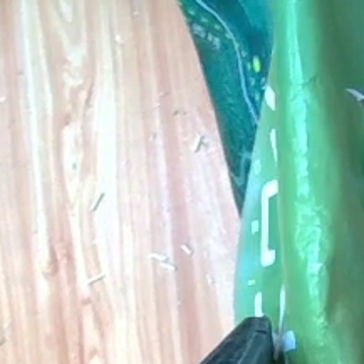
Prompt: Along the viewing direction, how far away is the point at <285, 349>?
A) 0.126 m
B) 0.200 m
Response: A)

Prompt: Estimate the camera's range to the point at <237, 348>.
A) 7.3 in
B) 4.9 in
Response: B)

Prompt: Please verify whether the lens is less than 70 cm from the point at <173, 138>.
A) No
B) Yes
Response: B)

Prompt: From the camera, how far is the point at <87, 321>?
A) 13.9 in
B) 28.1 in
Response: A)

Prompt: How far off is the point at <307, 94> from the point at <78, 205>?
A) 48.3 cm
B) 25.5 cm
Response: B)

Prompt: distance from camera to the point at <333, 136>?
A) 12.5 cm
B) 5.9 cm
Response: A)

